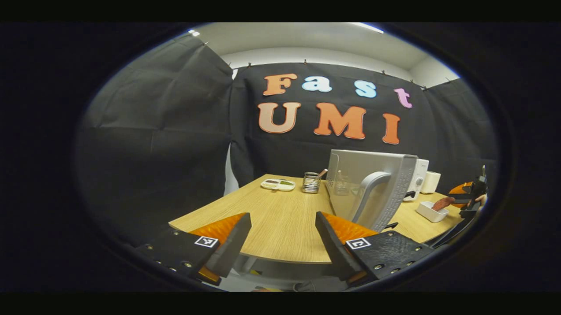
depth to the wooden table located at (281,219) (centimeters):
37.2
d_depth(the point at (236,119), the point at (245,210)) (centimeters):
67.7
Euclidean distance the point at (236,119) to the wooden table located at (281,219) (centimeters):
96.1
